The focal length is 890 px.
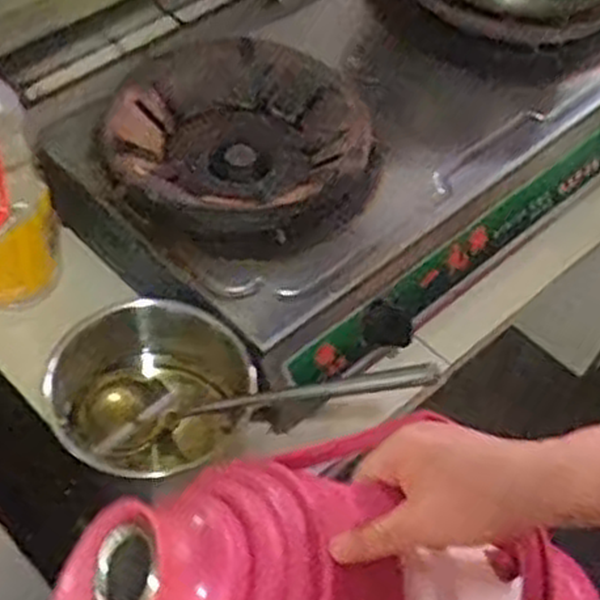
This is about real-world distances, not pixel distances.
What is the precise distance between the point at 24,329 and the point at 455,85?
1.766ft

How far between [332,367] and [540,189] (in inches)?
13.72

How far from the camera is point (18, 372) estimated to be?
2.869 ft

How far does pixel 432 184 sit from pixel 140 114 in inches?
11.95

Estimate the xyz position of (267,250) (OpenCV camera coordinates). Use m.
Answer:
(-0.031, -0.044, 0.829)

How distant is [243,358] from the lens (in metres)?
0.80

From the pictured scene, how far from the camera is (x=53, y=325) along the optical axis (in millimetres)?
915

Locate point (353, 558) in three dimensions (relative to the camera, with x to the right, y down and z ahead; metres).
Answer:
(0.027, 0.133, 0.449)

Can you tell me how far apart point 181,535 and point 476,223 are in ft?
1.97

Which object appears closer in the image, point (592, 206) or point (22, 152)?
point (22, 152)

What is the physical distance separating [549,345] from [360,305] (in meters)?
1.01

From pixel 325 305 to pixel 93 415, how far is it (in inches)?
9.46

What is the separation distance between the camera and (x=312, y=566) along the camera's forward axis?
44.7 centimetres

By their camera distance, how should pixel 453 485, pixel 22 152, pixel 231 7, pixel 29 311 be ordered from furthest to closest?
1. pixel 231 7
2. pixel 29 311
3. pixel 22 152
4. pixel 453 485

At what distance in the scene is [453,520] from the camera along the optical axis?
452 mm

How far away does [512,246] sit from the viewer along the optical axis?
1.01 meters

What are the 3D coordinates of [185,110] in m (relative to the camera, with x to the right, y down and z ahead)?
(-0.119, -0.192, 0.931)

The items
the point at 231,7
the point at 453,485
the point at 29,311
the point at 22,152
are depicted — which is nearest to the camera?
the point at 453,485

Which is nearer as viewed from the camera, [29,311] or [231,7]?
[29,311]

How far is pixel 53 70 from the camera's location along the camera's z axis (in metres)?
1.16

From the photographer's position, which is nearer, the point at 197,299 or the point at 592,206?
the point at 197,299

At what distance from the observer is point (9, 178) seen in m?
0.82

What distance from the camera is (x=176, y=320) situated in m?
0.80
